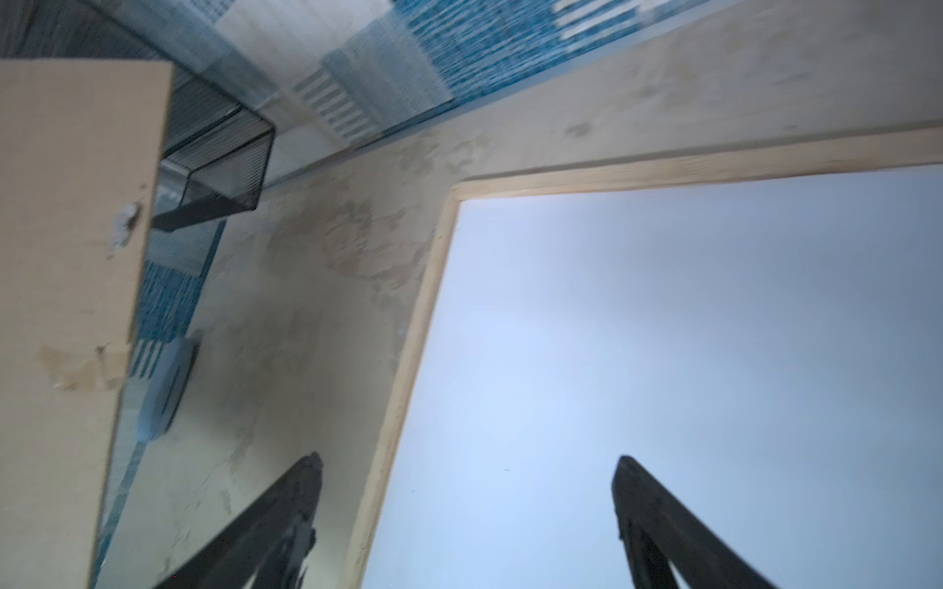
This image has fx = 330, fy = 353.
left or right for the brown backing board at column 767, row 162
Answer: right
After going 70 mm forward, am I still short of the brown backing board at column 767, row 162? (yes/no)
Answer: yes
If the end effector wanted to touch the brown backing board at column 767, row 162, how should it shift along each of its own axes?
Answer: right 189 mm; up 62 mm; forward 152 mm
